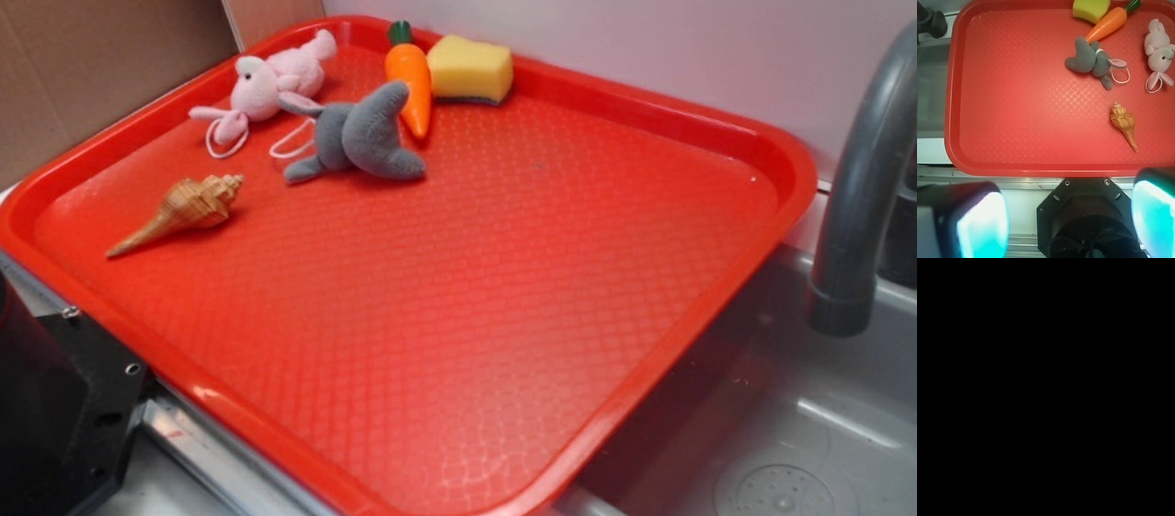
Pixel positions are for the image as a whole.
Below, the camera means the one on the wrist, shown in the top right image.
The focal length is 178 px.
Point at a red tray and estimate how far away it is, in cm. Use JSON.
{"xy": [1014, 140], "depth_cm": 28.5}
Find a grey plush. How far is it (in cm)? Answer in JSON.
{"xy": [1090, 60], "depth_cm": 25.8}
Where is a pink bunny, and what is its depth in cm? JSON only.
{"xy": [1159, 52], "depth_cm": 26.2}
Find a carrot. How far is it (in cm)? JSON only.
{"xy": [1107, 24], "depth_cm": 27.8}
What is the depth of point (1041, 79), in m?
0.290
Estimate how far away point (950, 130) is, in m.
0.275
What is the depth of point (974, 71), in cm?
29.0
